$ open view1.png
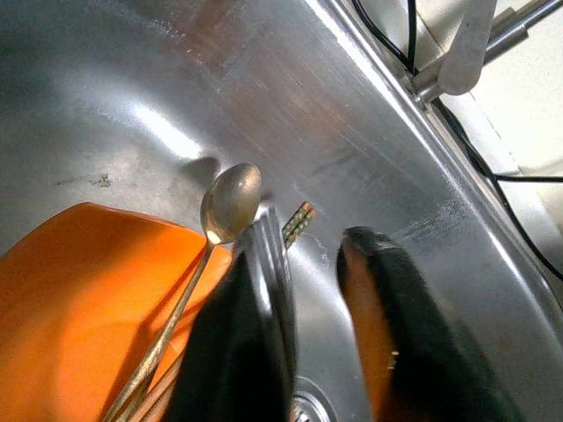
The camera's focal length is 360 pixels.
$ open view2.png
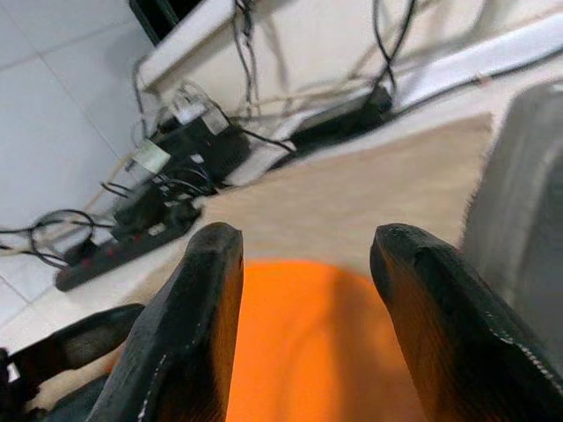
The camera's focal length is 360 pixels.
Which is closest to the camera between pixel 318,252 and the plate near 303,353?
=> plate near 303,353
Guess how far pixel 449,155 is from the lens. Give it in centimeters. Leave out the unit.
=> 27.5
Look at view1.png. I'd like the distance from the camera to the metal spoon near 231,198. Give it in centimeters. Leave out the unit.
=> 24.6
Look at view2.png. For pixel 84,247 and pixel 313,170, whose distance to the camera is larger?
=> pixel 84,247
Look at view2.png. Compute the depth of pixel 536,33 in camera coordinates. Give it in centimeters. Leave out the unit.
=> 33.3
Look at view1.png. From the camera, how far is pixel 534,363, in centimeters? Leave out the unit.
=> 30.3
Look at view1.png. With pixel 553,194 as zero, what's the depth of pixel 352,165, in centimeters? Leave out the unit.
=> -10.3
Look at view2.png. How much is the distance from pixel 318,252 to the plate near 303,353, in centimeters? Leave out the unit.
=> 9.6
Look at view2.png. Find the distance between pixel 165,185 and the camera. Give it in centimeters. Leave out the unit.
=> 53.1
